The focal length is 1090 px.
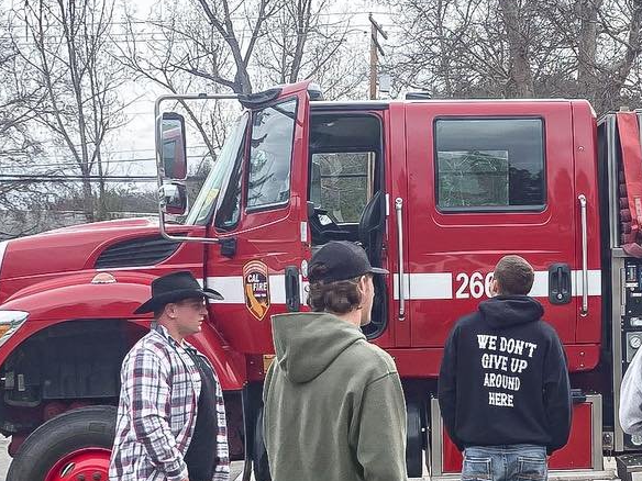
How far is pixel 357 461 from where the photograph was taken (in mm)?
3132

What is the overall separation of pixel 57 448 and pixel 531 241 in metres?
3.03

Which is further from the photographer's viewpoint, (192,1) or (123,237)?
(192,1)

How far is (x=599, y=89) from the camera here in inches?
748

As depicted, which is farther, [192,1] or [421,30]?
[192,1]

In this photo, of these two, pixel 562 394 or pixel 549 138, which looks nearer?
pixel 562 394

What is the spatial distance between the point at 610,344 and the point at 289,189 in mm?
2159

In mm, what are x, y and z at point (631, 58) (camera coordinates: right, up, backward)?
(5488, 3237, -19044)

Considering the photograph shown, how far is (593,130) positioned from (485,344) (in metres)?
2.30

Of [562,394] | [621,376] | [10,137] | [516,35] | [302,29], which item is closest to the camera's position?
[562,394]

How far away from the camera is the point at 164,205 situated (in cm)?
699

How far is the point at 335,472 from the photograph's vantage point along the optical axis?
10.3 feet

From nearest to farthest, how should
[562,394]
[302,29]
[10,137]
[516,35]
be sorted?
[562,394], [516,35], [302,29], [10,137]

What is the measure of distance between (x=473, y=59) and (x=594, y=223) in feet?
45.1

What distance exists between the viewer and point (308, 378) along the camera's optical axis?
10.6 feet

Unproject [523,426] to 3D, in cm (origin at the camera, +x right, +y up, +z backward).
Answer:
(88, -81, -464)

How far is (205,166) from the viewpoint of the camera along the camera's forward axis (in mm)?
7513

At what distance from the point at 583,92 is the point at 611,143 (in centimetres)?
1280

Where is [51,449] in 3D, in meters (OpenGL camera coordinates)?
(-1.55, -1.23, -6.55)

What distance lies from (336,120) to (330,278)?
11.7ft

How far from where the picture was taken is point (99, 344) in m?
6.93

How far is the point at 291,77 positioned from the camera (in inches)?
1221

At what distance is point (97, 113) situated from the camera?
1601 inches
